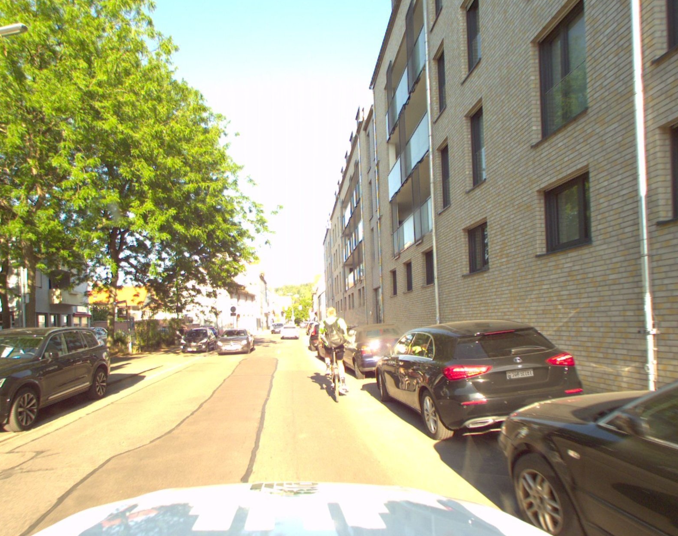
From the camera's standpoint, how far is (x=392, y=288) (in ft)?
69.7

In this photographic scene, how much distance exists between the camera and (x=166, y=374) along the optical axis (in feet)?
45.6

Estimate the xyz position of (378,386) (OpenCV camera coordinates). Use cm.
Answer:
(77, 240, 854)

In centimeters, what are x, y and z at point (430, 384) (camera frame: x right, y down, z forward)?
(110, 144, 528)

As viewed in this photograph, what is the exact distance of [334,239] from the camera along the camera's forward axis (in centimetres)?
4942

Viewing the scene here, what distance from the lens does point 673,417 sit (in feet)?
7.09

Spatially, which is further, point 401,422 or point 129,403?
point 129,403

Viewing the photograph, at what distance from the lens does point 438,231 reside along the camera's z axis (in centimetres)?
1419

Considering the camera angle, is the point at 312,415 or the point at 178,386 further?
the point at 178,386

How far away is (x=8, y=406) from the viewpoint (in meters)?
5.84

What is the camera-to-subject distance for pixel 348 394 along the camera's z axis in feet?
28.4

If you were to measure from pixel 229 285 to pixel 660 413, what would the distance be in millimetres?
24937

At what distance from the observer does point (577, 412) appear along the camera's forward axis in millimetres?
2944

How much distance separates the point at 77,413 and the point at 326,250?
5565 cm

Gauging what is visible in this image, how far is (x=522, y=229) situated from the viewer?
374 inches

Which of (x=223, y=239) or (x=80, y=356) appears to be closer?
(x=80, y=356)

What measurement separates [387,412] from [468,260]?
6409mm

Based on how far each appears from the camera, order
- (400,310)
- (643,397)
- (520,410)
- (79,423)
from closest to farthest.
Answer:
(643,397)
(520,410)
(79,423)
(400,310)

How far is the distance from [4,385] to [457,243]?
11.2 m

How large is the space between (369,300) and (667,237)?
2120 centimetres

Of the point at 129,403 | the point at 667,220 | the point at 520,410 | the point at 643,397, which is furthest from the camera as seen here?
the point at 129,403

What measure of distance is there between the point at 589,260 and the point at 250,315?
220 ft

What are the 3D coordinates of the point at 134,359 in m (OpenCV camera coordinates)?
(-10.01, 4.35, 18.78)
